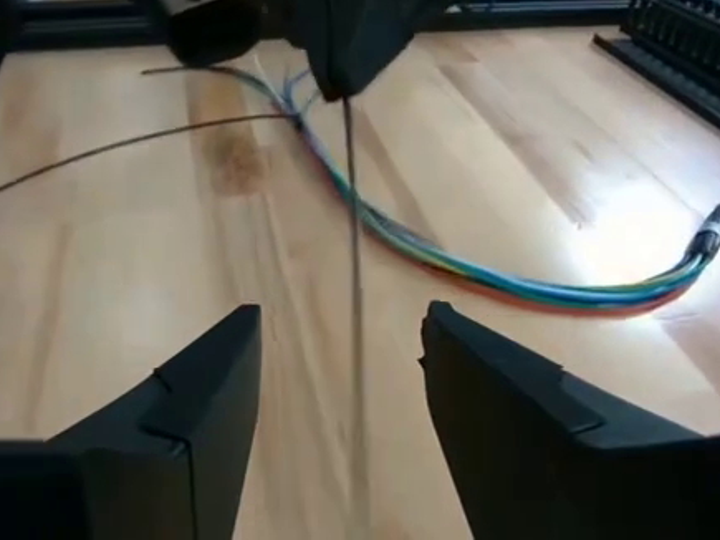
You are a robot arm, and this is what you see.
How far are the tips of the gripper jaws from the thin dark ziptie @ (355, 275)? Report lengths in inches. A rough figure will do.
8
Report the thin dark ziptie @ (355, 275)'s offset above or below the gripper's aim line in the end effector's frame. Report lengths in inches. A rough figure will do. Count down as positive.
3
